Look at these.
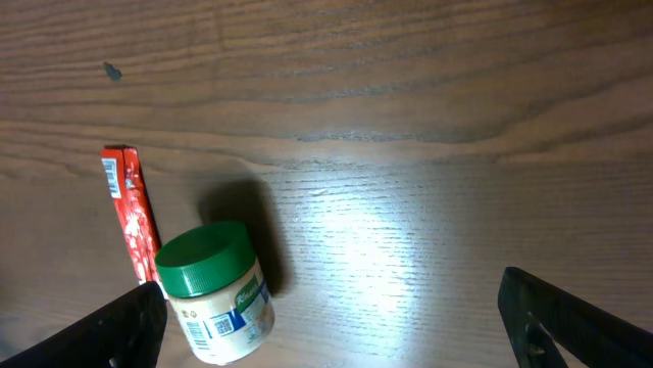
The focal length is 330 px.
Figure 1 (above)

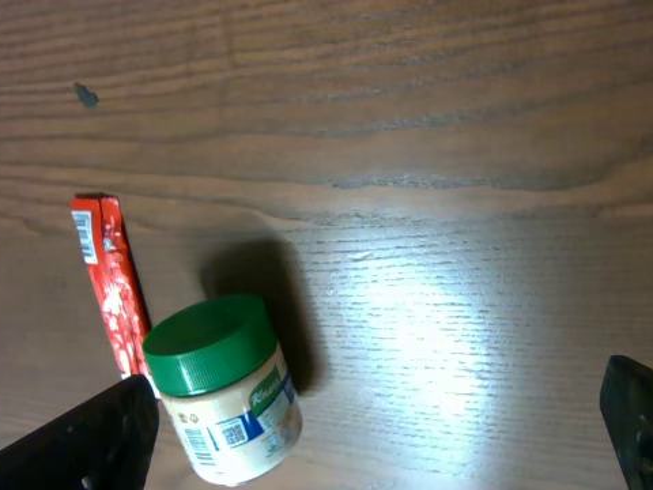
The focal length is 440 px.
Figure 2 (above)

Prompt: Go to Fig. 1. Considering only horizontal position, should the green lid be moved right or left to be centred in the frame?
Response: Right

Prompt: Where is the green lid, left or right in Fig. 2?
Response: Left

